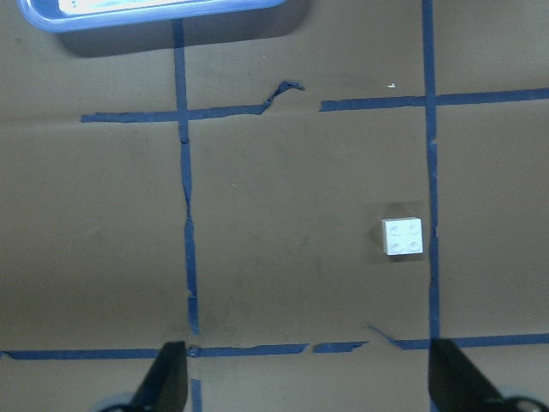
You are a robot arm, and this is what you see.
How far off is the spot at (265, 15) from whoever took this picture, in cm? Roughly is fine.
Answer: About 38 cm.
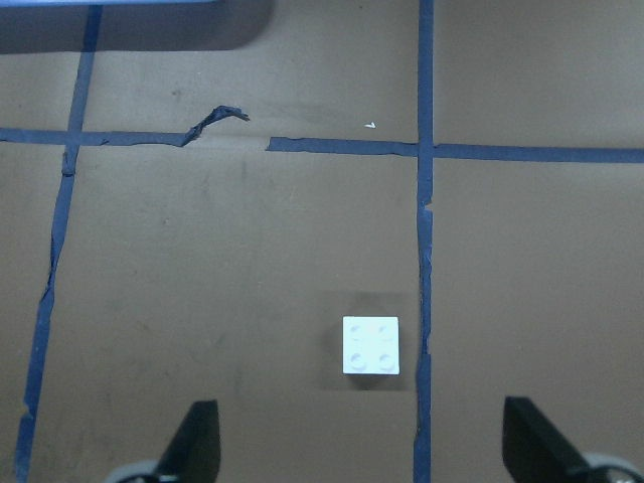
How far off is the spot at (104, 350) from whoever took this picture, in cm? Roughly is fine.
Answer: About 29 cm.
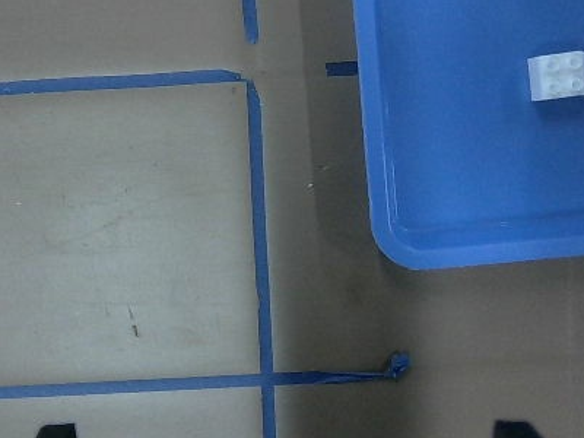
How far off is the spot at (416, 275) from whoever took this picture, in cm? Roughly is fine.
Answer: About 54 cm.
